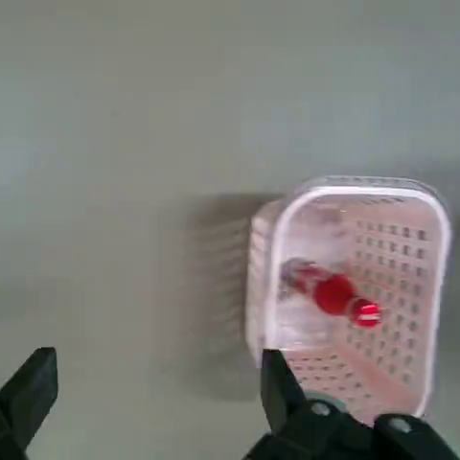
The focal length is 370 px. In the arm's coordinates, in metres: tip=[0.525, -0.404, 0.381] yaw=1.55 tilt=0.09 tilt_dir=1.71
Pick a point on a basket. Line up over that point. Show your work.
Basket: at (386, 237)
Going straight down, the gripper lands at: (155, 241)
Gap right in the image ≈ 0.291 m
Gap up in the image ≈ 0.012 m
Image right, in the arm's axes = (cos(yaw), sin(yaw)) = (cos(1.55), sin(1.55)) = (0.021, 1.000)
Image up, in the arm's axes = (-sin(yaw), cos(yaw)) = (-1.000, 0.021)
Move = gap right × image right + gap up × image up = 0.291 × (0.021, 1.000) + 0.012 × (-1.000, 0.021) = (-0.006, 0.291) m
New position = tip + move = (0.525, -0.404) + (-0.006, 0.291) = (0.519, -0.113) m
Distance to move = √((-0.006)² + 0.291²) = 0.291 m
Lined up already (within 0.02 m)? 0.291 ≥ 0.02, so no
